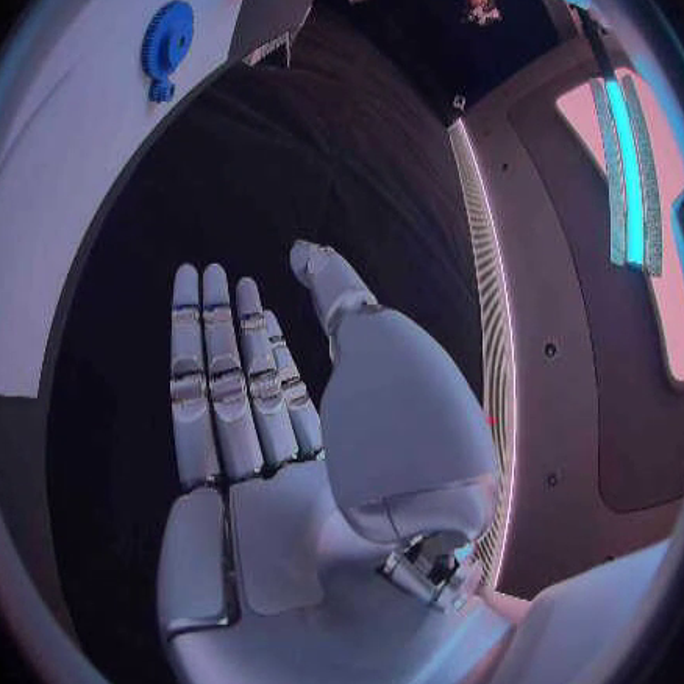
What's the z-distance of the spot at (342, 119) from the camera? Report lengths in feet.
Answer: approximately 2.8 feet
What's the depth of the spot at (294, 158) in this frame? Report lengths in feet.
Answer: approximately 2.3 feet
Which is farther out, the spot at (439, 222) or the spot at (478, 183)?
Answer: the spot at (478, 183)
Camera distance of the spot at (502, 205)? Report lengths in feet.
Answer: approximately 4.6 feet
